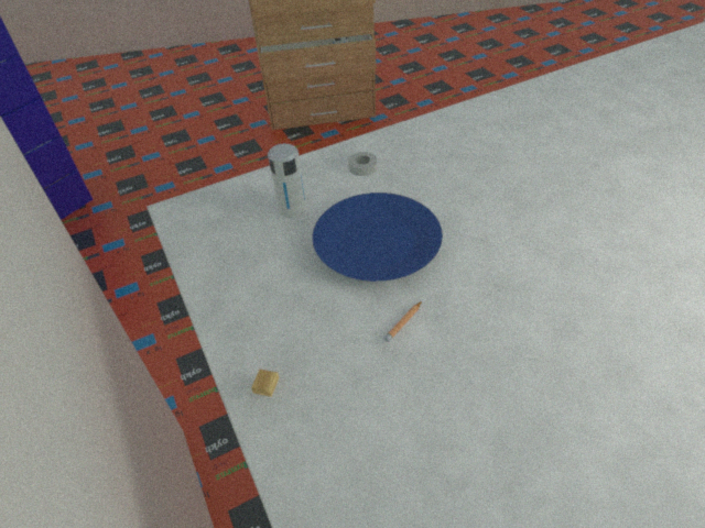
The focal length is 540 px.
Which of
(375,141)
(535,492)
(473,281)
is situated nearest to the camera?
(535,492)

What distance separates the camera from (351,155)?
1125 millimetres

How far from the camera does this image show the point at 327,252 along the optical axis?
0.937m

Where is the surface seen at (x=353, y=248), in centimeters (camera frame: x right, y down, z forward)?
(0.1, -2.8, 95.6)

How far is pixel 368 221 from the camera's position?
1002 millimetres

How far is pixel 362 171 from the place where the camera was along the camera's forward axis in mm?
1096

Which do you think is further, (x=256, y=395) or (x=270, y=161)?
(x=270, y=161)

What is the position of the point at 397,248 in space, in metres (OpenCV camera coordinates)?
(0.078, -0.028, 0.950)

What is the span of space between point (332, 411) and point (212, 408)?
1.042 metres

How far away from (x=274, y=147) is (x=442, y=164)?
1.185 ft

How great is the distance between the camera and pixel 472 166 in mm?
1109

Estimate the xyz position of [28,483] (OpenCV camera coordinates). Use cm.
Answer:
(-25.3, 17.1, 42.4)

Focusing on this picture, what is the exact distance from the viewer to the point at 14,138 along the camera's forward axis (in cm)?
203.8

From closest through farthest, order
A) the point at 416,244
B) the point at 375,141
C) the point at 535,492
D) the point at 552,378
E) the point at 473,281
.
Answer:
the point at 535,492 → the point at 552,378 → the point at 473,281 → the point at 416,244 → the point at 375,141

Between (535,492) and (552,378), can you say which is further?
(552,378)

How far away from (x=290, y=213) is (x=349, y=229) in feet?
0.387

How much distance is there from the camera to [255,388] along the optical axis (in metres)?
0.755

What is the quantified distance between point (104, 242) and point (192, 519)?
4.692ft

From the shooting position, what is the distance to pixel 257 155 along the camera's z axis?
2602 mm

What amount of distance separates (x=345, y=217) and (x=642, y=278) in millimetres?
511

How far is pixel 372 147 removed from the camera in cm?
117.3

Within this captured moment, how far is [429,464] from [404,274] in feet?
1.015
